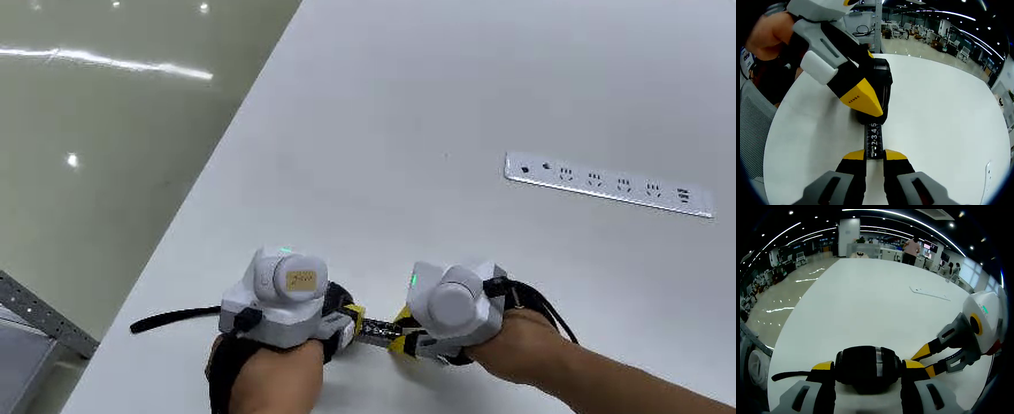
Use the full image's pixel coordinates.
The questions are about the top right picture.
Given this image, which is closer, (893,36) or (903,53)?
(903,53)

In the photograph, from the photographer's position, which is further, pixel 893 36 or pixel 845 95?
pixel 893 36

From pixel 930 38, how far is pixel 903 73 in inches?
193.88

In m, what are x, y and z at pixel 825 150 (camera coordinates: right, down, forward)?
(-0.081, 0.076, 0.120)

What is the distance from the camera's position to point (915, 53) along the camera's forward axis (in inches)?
94.21

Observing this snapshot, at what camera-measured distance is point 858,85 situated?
8.1cm

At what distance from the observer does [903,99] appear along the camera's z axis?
19.1 centimetres

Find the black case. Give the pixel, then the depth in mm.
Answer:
(883,80), 111 mm

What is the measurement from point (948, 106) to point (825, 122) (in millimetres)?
272

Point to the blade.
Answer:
[873,136]

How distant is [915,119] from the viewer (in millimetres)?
161

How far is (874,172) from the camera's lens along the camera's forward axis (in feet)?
0.34

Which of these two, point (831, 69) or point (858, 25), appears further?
point (858, 25)

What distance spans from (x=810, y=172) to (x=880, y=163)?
4.59 inches

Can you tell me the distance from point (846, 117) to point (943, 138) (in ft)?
0.60

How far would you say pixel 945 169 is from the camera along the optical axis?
98 millimetres

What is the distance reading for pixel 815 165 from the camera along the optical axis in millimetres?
101

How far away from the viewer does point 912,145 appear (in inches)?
5.16

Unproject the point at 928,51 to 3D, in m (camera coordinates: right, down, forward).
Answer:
(1.906, -1.904, 2.764)
